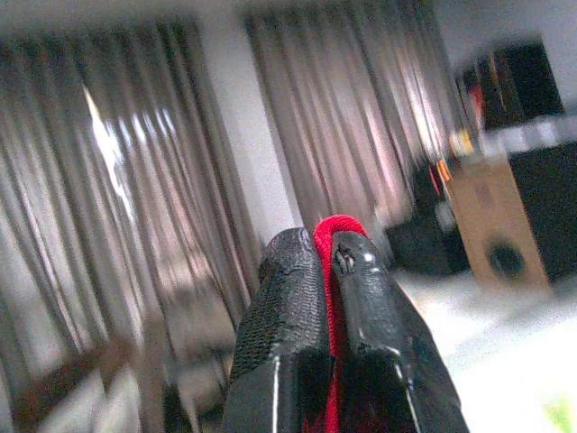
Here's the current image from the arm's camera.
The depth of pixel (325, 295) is 67 millimetres.
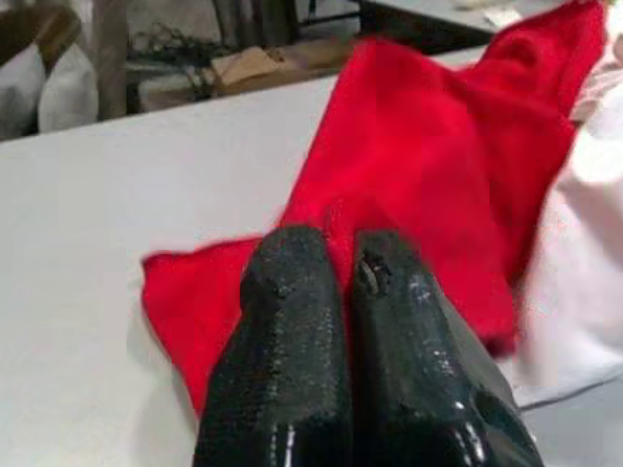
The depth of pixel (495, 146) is 321 millimetres.
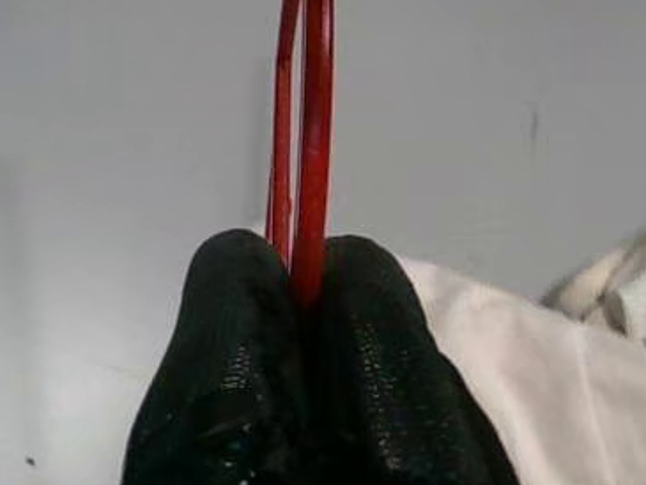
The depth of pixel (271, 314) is 74 millimetres.
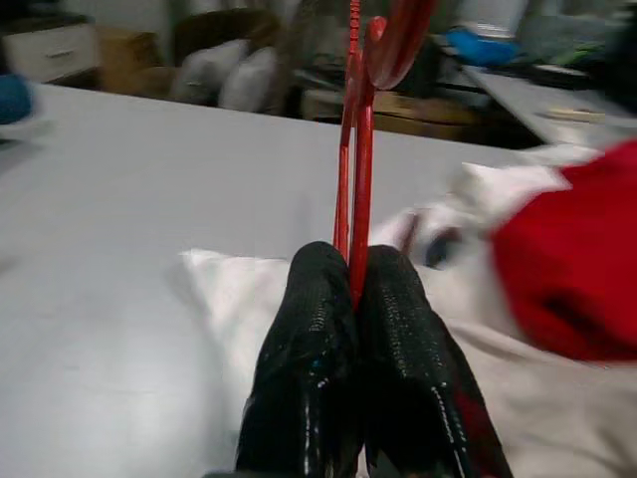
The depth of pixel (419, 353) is 60 millimetres.
